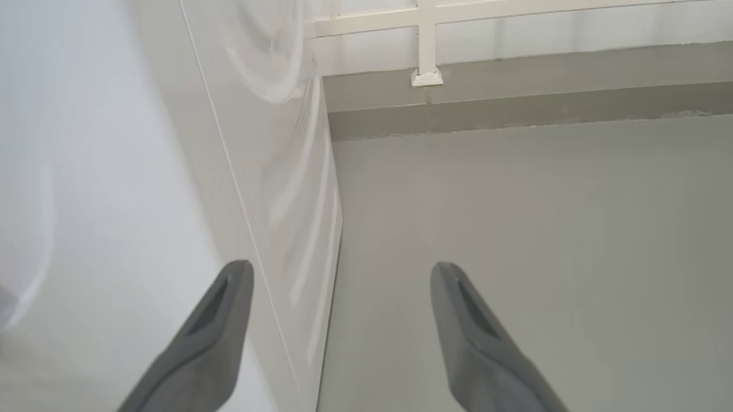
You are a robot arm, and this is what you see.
The estimated distance from the spot at pixel (x=626, y=131) to the low grey kerb at pixel (x=614, y=83) is 11.8 centimeters.
The spot at pixel (x=626, y=131) sits deeper in the scene than the spot at pixel (x=195, y=6), by 73.5 centimeters.
As for the spot at pixel (x=459, y=39) and the low grey kerb at pixel (x=614, y=83), the farther away is the spot at pixel (x=459, y=39).
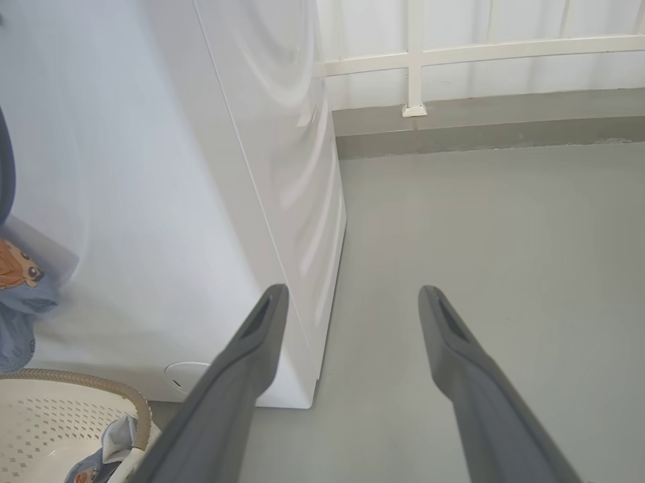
The estimated distance from the spot at pixel (x=170, y=94) to the white railing at pixel (x=414, y=61) is 93.8 centimeters.
The white railing at pixel (x=414, y=61) sits deeper in the scene than the spot at pixel (x=114, y=113), by 75.4 centimeters.
As for the spot at pixel (x=584, y=204) and the spot at pixel (x=84, y=448), the farther away is the spot at pixel (x=584, y=204).
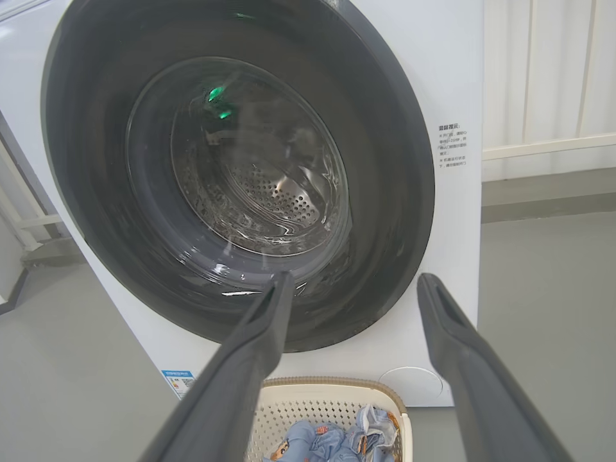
The estimated distance from the spot at pixel (x=51, y=235) to the door at pixel (x=96, y=193) is 182.4 centimeters.
The spot at pixel (x=72, y=356) sits deeper in the scene than the door at pixel (x=96, y=193), by 54.0 centimeters.
As for the spot at pixel (x=51, y=235) and the spot at pixel (x=87, y=220), the farther away is the spot at pixel (x=51, y=235).
